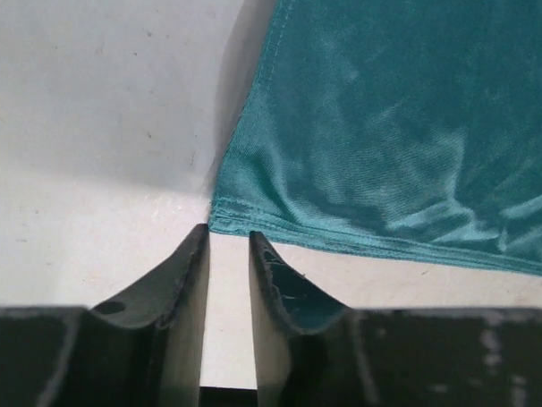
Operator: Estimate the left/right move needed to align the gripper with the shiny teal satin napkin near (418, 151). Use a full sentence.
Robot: Measured sideways from the fingers, the position of the shiny teal satin napkin near (418, 151) is 8.9cm right.
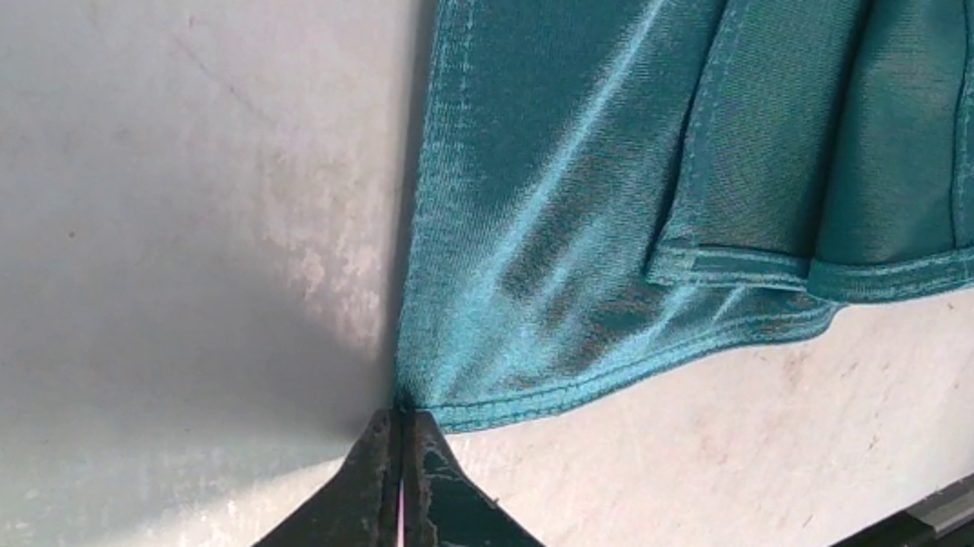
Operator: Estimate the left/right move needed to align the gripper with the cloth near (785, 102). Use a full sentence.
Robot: Measured sideways from the fingers, the position of the cloth near (785, 102) is 8.6cm right.
